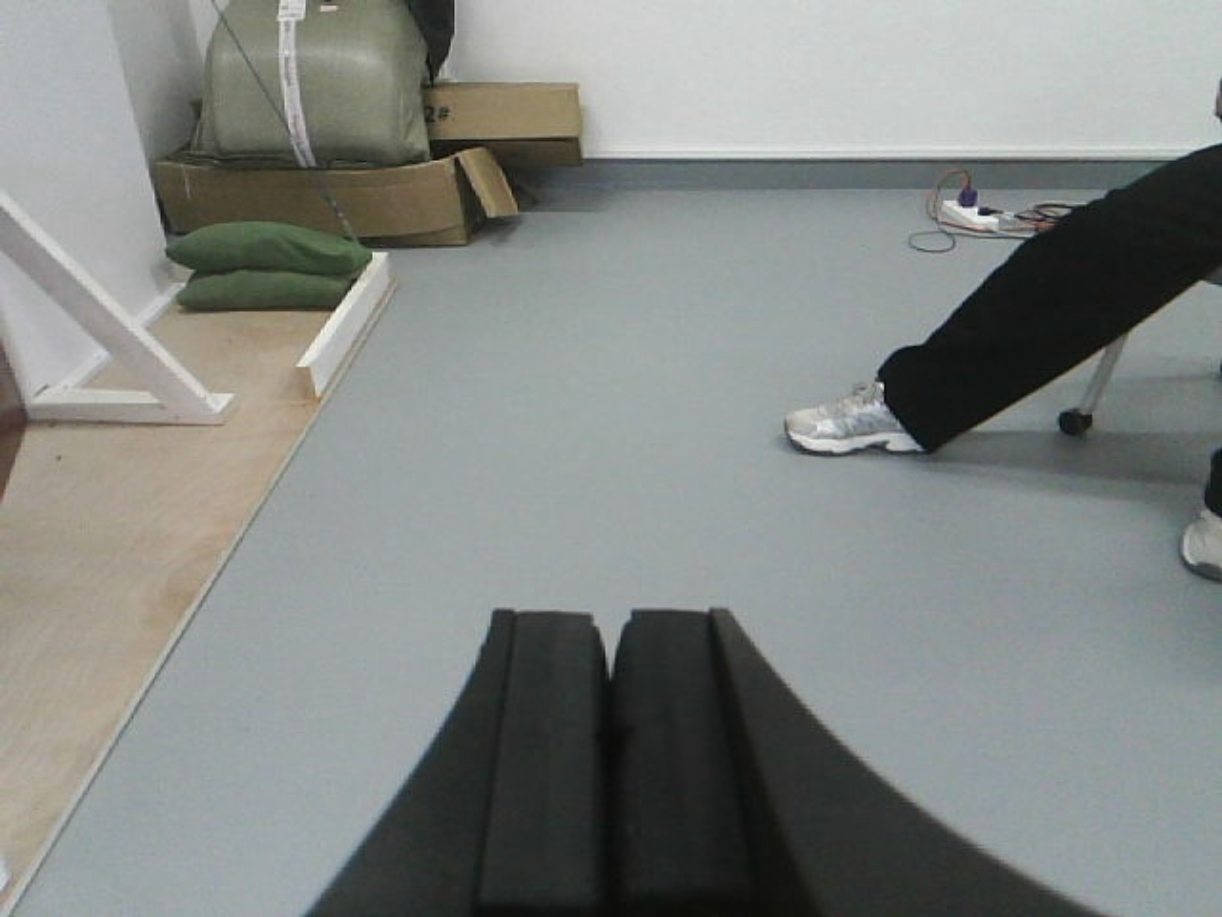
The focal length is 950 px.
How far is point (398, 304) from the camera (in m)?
2.447
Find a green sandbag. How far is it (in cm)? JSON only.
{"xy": [226, 247], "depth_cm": 233.5}
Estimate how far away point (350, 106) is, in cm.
259.7
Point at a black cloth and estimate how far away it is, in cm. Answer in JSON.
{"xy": [1127, 253], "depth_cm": 151.7}
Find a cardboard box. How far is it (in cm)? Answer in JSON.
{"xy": [527, 123], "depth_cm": 287.4}
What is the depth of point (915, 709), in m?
1.282
